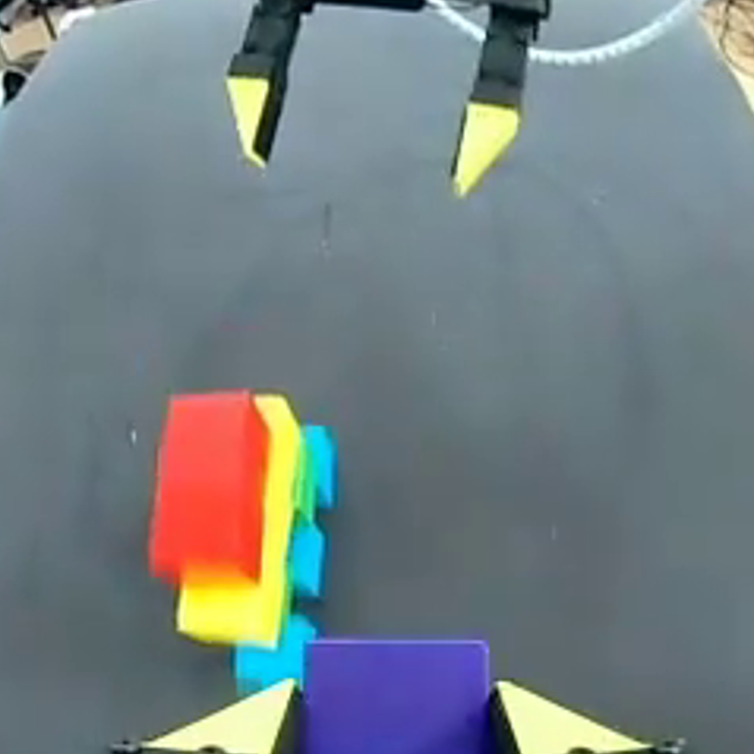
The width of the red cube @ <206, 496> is 3.7cm.
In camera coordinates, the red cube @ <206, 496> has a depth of 21.3cm.
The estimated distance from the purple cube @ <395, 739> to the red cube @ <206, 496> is 13.2cm.
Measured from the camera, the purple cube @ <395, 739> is 10.0cm away.
